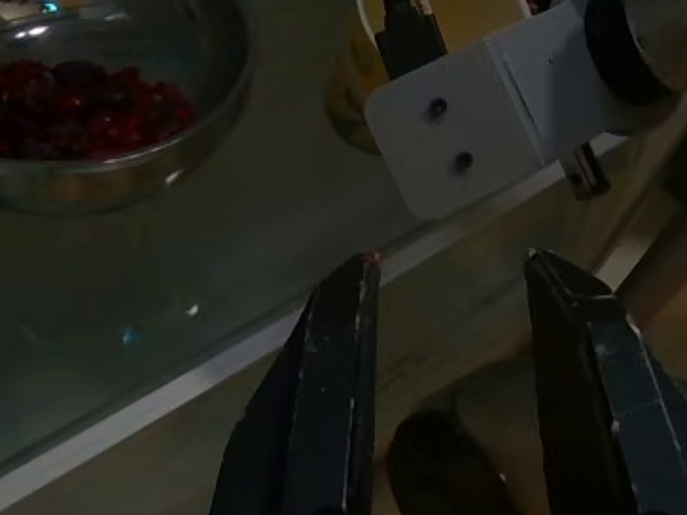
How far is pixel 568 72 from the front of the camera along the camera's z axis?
23.9cm

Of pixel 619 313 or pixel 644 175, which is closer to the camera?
pixel 619 313

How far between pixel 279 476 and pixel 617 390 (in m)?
0.034

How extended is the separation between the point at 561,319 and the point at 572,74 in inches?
6.79

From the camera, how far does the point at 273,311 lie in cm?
41.1

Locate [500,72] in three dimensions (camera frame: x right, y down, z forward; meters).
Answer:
(0.048, -0.057, 0.227)

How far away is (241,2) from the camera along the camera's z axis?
38.5cm

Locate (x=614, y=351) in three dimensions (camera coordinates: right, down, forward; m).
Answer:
(0.029, 0.010, 0.080)

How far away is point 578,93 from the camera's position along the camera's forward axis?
0.240 meters

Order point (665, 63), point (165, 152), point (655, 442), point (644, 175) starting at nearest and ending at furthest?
point (655, 442)
point (665, 63)
point (165, 152)
point (644, 175)

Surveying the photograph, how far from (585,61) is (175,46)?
0.800 ft

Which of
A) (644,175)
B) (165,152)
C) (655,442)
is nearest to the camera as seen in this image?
(655,442)

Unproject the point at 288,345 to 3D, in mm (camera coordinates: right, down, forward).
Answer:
(-6, 10, 86)

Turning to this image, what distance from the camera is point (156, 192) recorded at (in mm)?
373

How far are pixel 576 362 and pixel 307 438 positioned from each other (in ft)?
0.100

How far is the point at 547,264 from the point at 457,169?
140 mm

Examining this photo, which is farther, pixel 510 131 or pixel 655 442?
pixel 510 131

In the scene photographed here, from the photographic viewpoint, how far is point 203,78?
0.396m

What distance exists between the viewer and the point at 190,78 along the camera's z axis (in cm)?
40.2

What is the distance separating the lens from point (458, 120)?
0.232 m

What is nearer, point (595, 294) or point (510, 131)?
point (595, 294)

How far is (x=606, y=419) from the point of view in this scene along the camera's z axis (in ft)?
0.242

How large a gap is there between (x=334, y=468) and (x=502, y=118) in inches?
7.00
